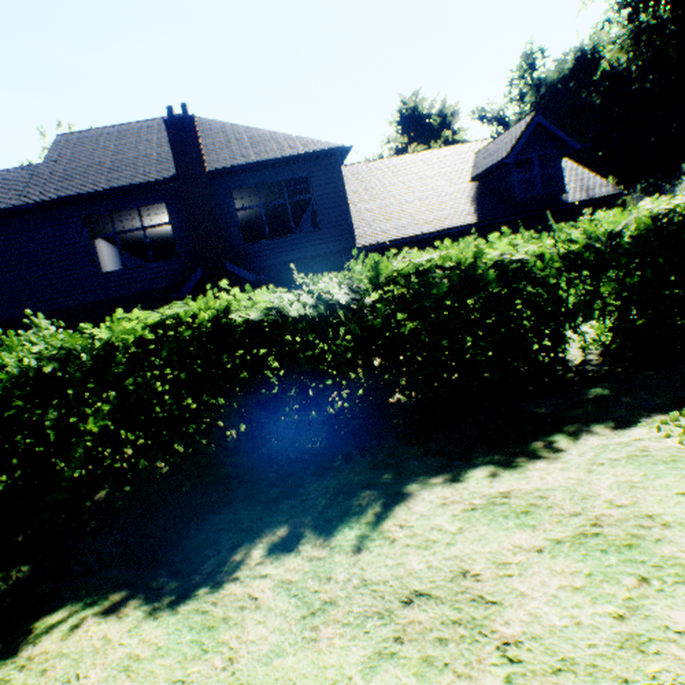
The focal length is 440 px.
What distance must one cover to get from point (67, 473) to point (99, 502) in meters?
0.52

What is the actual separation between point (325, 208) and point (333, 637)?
46.9ft

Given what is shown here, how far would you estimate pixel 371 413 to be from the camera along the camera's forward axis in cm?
617

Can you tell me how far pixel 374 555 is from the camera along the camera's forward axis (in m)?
3.62

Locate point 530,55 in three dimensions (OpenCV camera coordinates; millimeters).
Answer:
(22869, -35465, 56226)

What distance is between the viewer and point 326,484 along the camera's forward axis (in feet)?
15.7

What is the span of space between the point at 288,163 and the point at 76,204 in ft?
23.7

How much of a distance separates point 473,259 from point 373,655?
16.1 feet

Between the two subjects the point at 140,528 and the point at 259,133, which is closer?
the point at 140,528

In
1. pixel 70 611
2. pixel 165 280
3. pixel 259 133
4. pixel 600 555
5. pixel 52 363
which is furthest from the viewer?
pixel 259 133

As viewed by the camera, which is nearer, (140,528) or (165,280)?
(140,528)

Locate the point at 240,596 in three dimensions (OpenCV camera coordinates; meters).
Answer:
(-0.85, 2.08, 3.55)

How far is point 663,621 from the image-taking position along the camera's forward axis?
7.96ft

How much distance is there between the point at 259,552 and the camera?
402 centimetres

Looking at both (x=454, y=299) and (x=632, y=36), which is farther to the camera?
(x=632, y=36)

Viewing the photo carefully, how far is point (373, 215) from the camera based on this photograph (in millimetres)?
17158

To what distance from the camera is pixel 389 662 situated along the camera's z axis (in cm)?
265

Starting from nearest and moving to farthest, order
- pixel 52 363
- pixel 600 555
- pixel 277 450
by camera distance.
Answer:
pixel 600 555 < pixel 52 363 < pixel 277 450

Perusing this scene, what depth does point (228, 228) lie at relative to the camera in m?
14.9

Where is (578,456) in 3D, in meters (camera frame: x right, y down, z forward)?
(2.20, 1.07, 4.36)

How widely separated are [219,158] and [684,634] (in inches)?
639

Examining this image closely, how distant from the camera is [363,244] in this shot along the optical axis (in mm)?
15702

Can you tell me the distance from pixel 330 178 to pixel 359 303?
431 inches
